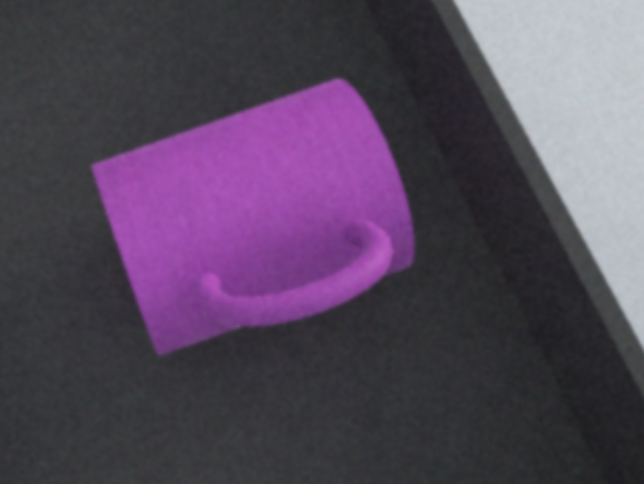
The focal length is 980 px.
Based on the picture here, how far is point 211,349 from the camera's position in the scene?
42.5 centimetres

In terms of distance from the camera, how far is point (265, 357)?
0.43 meters

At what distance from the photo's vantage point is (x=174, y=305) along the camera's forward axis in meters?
0.36

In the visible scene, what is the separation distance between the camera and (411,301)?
1.438ft

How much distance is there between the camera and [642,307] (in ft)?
1.47

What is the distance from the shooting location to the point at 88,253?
43.2 centimetres

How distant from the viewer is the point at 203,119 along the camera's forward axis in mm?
455

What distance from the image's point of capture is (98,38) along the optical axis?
464 millimetres
